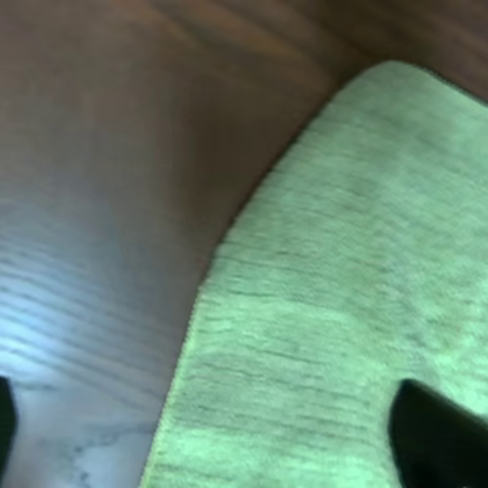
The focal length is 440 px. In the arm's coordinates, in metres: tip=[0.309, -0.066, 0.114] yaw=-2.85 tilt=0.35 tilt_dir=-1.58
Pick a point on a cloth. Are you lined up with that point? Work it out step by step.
Cloth: pixel (422, 258)
Where the gripper would land: (168, 282)
Offset right in the picture ≈ 0.132 m
Offset up in the picture ≈ 0.013 m
Picture right, in the arm's axes = (cos(yaw), sin(yaw)) = (cos(-2.85), sin(-2.85)) = (-0.958, -0.287)
Picture up, in the arm's axes = (-sin(yaw), cos(yaw)) = (0.287, -0.958)
Move = offset right × picture right + offset up × picture up = 0.132 × (-0.958, -0.287) + 0.013 × (0.287, -0.958) = (-0.123, -0.050) m
Target = tip + move = (0.309, -0.066) + (-0.123, -0.050) = (0.186, -0.116) m
Distance to move = √((-0.123)² + (-0.050)²) = 0.133 m
Lined up (within 0.02 m)? 0.133 ≥ 0.02, so no
